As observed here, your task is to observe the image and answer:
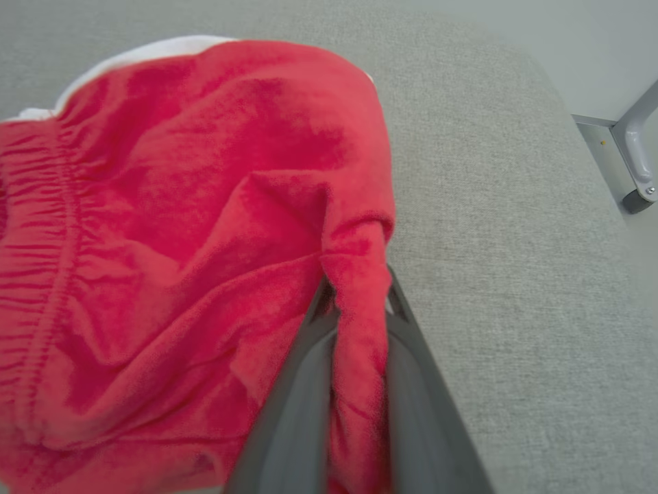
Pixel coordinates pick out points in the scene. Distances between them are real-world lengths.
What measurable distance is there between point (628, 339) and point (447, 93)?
0.589 ft

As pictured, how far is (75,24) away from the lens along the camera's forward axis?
0.718ft

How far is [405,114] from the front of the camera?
210mm

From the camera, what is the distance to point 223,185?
0.131m

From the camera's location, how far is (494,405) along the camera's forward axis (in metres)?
0.134

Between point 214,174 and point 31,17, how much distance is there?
0.710 feet

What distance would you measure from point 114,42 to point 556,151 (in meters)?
0.290

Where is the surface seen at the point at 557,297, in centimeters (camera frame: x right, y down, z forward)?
(11.2, 2.5, 15.9)

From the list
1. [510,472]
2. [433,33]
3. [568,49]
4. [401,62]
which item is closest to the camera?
[510,472]

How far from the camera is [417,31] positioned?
0.270 m

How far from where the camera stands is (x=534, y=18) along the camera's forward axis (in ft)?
1.803

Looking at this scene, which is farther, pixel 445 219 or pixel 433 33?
pixel 433 33

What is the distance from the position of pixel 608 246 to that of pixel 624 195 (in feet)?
2.303

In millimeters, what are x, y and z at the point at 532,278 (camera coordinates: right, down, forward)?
(102, 16, 163)

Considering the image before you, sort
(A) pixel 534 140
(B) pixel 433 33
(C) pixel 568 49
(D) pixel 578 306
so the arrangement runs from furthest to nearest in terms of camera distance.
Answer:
(C) pixel 568 49
(B) pixel 433 33
(A) pixel 534 140
(D) pixel 578 306

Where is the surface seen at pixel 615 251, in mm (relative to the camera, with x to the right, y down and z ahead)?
(159, 3, 176)

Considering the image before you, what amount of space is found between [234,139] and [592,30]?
2.417 feet

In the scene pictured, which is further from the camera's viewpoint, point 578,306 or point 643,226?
point 643,226

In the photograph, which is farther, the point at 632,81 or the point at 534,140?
the point at 632,81

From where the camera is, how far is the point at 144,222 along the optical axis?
13.5 centimetres

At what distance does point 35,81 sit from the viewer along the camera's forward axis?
0.187 metres

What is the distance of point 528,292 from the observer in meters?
0.159

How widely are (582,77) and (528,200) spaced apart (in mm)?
673
